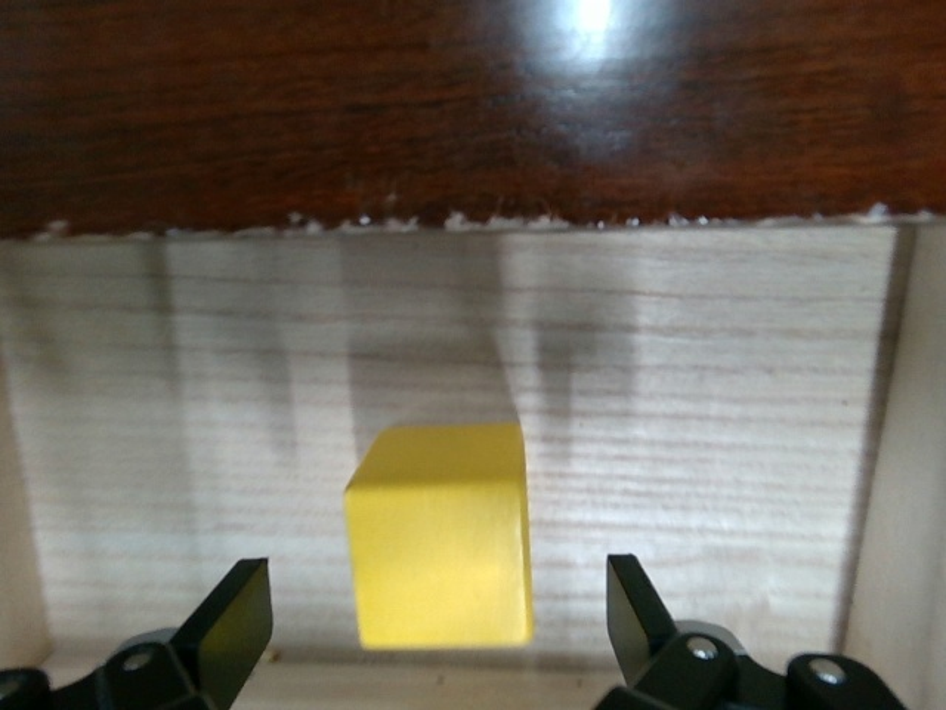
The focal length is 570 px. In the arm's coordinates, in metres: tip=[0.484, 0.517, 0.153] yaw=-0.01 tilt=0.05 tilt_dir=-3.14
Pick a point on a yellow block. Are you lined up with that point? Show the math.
Yellow block: pixel (435, 496)
Where the gripper would land: (439, 565)
Offset right in the picture ≈ 0.001 m
Offset up in the picture ≈ 0.024 m
Picture right, in the arm's axes = (cos(yaw), sin(yaw)) = (cos(-0.01), sin(-0.01)) = (1.000, -0.010)
Picture up, in the arm's axes = (-sin(yaw), cos(yaw)) = (0.010, 1.000)
Move = offset right * picture right + offset up * picture up = 0.001 * (1.000, -0.010) + 0.024 * (0.010, 1.000) = (0.001, 0.024) m
Goal = tip + move = (0.484, 0.517) + (0.001, 0.024) = (0.485, 0.541) m
Length of the move = sqrt(0.001^2 + 0.024^2) = 0.024 m
Lined up (within 0.02 m)? 0.024 >= 0.02, so no
